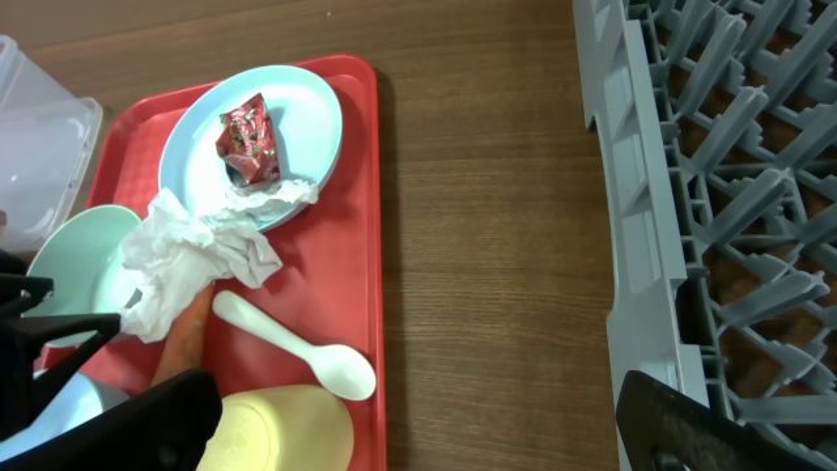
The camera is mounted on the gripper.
> Where is the pale blue plate at (301, 98) vertically relative to where my hand is pointing, in the wrist camera image?
(A) up 0.8 in (B) down 0.8 in
(A) up 0.8 in
> What's the approach distance from the fingertips to the pale green bowl at (80, 255)?
(A) 5.1 in (B) 2.6 in (C) 10.0 in (D) 1.3 in
(C) 10.0 in
> I need to center on the pale blue plate at (301, 98). Shift left or right?
(A) right (B) left
(B) left
> Would moving the gripper 8 in in its pointing direction leave it still before the white spoon at (344, 372)?
(A) Yes (B) No
(B) No
> can u tell if the white spoon at (344, 372) is left or right of gripper
(A) right (B) left
(B) left
> How far must you still advance to be level with the pale blue plate at (301, 98)?
(A) 141.6 in (B) 13.8 in (C) 65.2 in (D) 30.0 in
(B) 13.8 in
